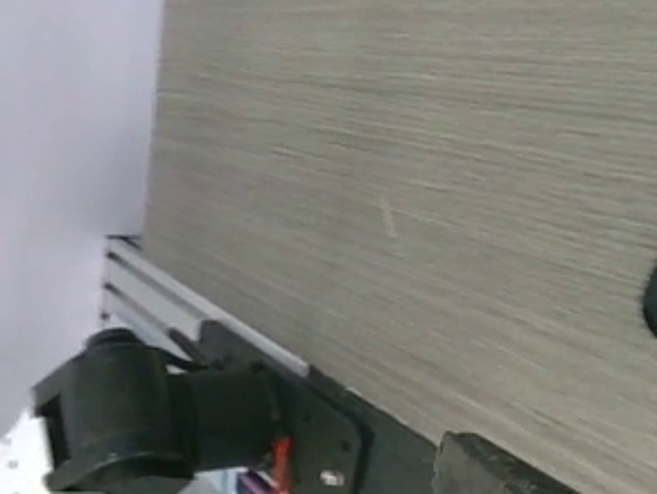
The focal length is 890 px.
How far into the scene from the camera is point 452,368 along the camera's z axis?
16.82 inches

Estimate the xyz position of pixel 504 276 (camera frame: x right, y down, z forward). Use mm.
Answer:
(76, 14, 401)

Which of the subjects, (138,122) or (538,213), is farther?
(138,122)

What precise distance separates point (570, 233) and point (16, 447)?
0.337 m

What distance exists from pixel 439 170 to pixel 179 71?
1.017 ft

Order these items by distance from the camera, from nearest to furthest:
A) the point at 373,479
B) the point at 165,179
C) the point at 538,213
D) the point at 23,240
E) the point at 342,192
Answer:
the point at 538,213 → the point at 373,479 → the point at 342,192 → the point at 165,179 → the point at 23,240

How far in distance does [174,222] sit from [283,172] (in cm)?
16.2

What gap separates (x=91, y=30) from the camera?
0.754 metres

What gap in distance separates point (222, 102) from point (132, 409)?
0.246m

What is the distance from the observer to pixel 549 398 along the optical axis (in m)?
0.379

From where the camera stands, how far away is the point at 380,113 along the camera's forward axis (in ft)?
1.563

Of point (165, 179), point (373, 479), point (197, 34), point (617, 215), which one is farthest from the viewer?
point (165, 179)

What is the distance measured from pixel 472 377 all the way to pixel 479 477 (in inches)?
11.64

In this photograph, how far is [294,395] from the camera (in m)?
0.527

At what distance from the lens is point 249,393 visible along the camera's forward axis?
52.5cm

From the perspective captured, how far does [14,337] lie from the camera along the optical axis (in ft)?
2.543

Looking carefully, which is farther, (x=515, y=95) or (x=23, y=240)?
(x=23, y=240)

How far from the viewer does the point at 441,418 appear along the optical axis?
1.426ft

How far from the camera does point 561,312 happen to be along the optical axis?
37.5 cm

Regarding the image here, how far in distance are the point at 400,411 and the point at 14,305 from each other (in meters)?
0.445

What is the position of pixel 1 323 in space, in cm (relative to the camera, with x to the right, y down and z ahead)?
(-29.4, 6.8, 76.3)

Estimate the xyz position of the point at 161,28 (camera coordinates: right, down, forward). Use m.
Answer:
(-0.134, -0.173, 0.711)

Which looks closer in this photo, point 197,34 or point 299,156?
point 299,156
